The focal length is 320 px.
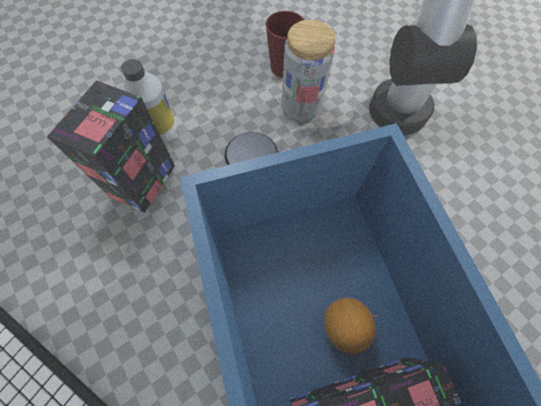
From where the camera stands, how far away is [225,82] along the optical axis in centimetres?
62.8

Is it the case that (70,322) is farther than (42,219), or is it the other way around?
(42,219)

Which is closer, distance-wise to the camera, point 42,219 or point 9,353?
point 9,353

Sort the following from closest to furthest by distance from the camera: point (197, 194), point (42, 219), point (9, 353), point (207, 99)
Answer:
point (197, 194)
point (9, 353)
point (42, 219)
point (207, 99)

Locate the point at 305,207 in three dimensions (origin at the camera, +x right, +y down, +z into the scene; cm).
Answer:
(5.6, 0.7, 51.1)

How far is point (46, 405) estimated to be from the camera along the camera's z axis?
0.395 metres

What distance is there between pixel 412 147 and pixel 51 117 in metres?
0.655

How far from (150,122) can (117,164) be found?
75mm

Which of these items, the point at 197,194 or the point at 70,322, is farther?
the point at 70,322

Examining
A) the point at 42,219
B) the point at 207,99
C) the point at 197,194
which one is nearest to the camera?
the point at 197,194

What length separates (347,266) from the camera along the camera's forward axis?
0.482 m

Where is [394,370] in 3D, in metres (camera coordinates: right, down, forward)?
(0.146, 0.198, 0.379)

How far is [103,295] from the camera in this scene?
462 millimetres

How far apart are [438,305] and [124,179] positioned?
0.421 m

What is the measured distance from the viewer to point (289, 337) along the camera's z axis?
44.1 centimetres

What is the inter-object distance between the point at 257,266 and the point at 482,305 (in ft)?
0.923

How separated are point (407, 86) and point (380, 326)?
1.211ft

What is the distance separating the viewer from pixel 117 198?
1.653 feet

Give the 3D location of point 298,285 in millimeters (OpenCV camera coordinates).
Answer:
(41, 120, 470)

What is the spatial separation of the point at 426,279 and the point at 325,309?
143 mm

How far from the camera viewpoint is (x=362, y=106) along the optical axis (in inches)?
24.01

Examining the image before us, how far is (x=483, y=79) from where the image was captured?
643mm

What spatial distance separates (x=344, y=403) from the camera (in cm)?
32.7
